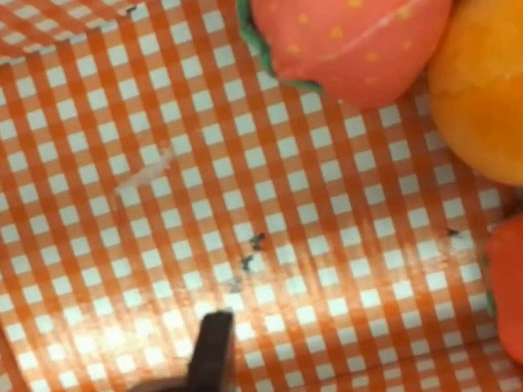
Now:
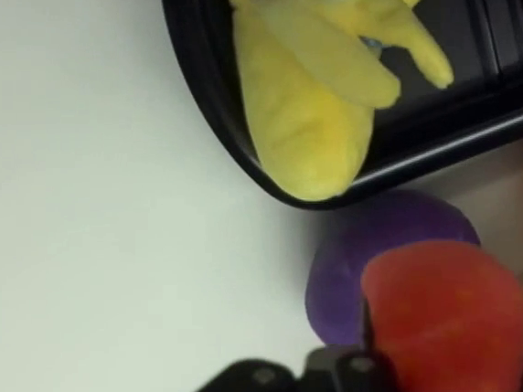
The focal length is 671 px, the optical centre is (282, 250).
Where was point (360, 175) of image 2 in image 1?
out of view
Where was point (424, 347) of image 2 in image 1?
moved
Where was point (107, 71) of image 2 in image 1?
out of view
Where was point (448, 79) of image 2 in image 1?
out of view
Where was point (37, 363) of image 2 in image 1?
out of view
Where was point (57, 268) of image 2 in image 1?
out of view
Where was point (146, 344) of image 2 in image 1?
out of view
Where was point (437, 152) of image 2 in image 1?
out of view
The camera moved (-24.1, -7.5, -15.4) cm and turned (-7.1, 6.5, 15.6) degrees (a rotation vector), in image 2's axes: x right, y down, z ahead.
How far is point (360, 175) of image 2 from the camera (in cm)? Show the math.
Same point in image 1: out of view, so can't triangulate
Depth ≈ 29.8 cm
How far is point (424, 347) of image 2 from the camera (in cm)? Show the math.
Same point in image 1: it moved, so can't triangulate
Depth ≈ 13.3 cm
